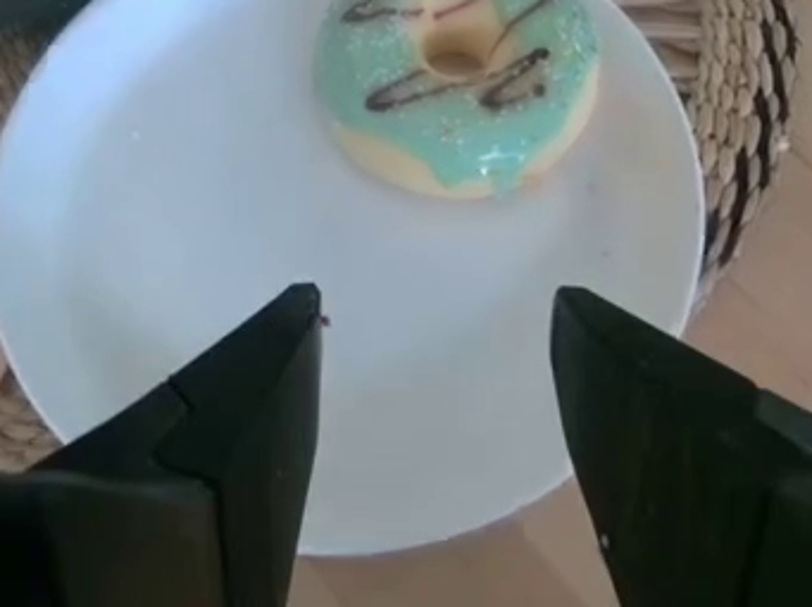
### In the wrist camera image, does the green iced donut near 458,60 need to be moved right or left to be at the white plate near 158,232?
left

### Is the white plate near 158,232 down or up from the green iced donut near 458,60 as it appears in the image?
down

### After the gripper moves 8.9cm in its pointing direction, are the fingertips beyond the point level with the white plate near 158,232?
no

